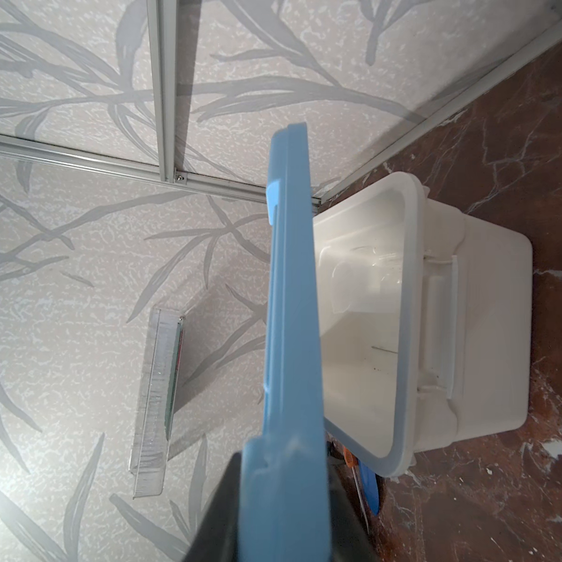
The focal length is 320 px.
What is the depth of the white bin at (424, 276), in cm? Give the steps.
True span ≈ 20.3 cm
Edge pixels: (419, 182), (434, 448)
Span in pixels = √((434 - 419)² + (448 - 182)²) = 266 px
Distance from the camera = focal length × true span / span in pixels = 320 × 20.3 / 266 = 24.4 cm
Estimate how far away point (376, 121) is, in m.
0.535
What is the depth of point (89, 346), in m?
0.720
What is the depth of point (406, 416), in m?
0.235
